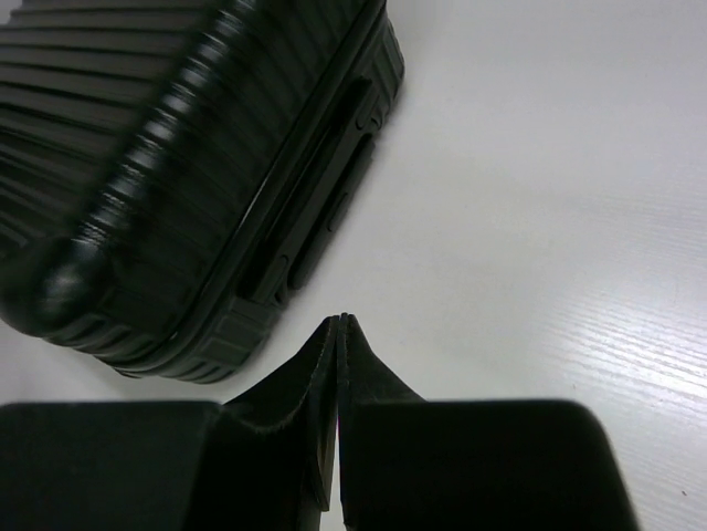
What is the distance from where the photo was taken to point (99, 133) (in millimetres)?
271

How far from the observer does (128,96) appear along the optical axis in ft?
0.909

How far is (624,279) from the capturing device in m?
0.312

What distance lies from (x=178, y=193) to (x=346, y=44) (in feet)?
0.583

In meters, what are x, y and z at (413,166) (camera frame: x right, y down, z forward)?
(0.057, -0.100, 0.426)

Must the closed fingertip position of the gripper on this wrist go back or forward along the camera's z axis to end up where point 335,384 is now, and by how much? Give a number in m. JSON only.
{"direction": "back", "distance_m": 0.056}

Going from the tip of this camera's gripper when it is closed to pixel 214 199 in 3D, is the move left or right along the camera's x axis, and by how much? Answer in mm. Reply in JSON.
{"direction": "left", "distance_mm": 87}

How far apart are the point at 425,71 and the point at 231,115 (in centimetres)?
27.2

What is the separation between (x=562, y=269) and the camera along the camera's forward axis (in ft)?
1.090

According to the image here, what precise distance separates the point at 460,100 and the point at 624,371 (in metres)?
0.289

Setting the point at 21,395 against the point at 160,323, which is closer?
the point at 160,323

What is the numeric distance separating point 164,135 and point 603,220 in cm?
31.8

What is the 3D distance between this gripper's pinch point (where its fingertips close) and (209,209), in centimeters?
17.3

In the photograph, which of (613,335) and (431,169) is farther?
(431,169)

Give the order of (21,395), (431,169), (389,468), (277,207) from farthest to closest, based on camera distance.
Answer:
(21,395)
(431,169)
(277,207)
(389,468)

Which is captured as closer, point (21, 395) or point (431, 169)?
point (431, 169)

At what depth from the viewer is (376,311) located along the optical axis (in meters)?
0.381

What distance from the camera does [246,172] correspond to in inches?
11.82

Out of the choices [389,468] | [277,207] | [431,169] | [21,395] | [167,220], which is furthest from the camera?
[21,395]

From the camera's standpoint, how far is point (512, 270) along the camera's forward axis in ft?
1.140

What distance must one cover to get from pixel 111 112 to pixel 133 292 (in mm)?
118

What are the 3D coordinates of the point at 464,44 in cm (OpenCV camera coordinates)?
(11.6, -23.9, 46.2)

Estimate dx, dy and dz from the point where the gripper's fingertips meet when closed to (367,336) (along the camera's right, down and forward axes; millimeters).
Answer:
(15, 39, 224)

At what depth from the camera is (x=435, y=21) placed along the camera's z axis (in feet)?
1.619

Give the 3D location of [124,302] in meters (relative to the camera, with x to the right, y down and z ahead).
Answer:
(-0.137, 0.020, 0.256)

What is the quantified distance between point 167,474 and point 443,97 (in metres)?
0.468

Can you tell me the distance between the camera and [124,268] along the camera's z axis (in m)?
0.252
